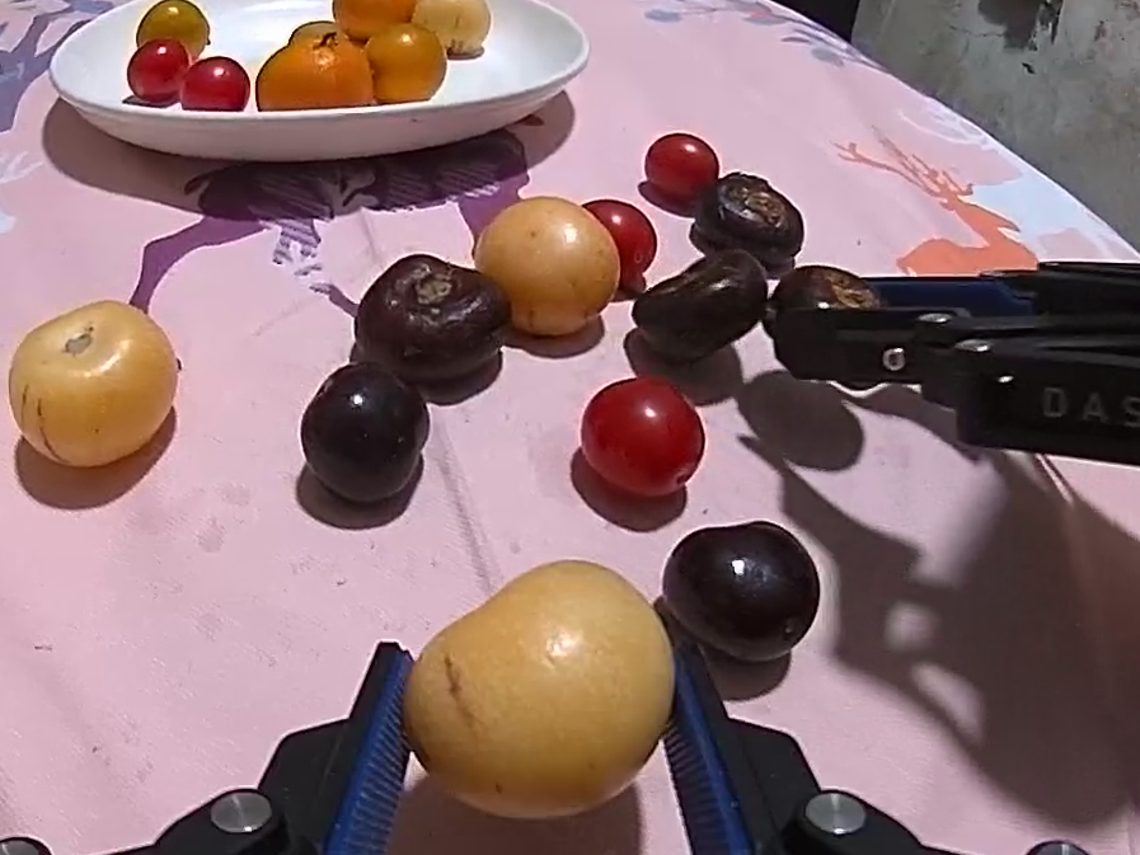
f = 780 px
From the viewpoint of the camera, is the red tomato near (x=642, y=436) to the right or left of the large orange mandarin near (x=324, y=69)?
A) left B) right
B)
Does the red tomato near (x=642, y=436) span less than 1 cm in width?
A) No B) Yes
A)
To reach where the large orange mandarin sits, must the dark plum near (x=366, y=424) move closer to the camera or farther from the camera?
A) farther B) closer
A)
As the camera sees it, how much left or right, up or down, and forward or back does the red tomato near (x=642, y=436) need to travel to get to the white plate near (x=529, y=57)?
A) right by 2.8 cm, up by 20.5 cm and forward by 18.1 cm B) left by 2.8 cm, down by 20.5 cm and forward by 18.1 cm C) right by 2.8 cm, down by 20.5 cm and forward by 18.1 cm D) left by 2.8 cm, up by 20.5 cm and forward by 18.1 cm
D)
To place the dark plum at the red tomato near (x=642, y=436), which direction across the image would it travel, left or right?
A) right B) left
A)
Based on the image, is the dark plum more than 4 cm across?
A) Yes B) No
B)
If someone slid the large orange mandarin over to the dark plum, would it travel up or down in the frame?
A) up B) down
B)
